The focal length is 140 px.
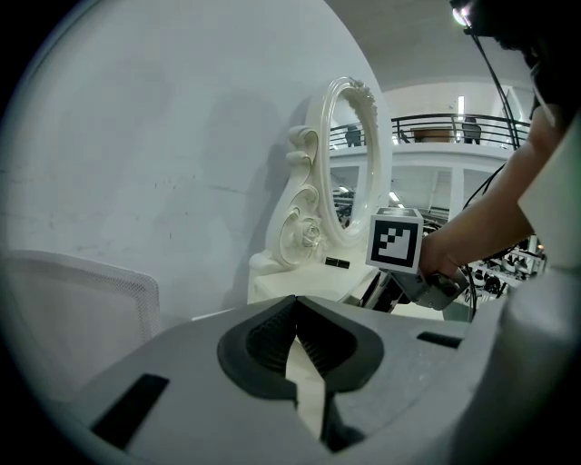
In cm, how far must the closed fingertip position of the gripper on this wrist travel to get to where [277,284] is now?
15.0

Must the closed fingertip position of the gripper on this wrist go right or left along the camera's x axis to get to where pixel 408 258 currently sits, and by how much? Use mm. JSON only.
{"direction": "right", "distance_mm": 125}

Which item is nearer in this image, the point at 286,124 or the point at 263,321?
the point at 263,321

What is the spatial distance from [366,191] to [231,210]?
663 mm

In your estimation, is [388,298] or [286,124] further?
[286,124]

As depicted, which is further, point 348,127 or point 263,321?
point 348,127

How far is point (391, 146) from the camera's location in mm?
996

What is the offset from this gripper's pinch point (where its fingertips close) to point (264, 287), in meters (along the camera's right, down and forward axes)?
(-0.058, 0.050, 0.126)

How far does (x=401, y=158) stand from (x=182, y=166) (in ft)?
13.664

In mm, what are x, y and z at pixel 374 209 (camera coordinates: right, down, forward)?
(431, -114, 652)

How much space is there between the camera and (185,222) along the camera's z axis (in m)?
0.220

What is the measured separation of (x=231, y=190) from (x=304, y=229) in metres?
0.177

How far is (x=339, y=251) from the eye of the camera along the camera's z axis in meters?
0.451

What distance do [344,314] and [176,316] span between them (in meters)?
0.349

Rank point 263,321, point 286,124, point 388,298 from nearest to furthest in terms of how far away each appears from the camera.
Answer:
point 263,321 < point 388,298 < point 286,124

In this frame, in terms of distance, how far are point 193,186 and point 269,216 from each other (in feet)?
0.585

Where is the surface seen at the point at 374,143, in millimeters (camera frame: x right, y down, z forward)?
(426, -452, 577)

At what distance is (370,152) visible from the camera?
607mm

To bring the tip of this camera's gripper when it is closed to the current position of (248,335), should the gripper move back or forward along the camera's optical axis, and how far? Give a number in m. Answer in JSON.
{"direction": "back", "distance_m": 0.055}

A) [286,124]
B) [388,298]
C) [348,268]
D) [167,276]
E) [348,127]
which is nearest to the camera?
[388,298]

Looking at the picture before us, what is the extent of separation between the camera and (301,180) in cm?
28.5

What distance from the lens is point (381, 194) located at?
0.764m

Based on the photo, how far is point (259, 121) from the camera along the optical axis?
26.9 centimetres

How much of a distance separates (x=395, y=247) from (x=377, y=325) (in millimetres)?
115

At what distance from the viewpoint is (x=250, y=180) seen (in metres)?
0.289

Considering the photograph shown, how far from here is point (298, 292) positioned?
9.04 inches

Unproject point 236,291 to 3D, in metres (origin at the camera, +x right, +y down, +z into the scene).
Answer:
(-0.137, 0.148, 0.307)
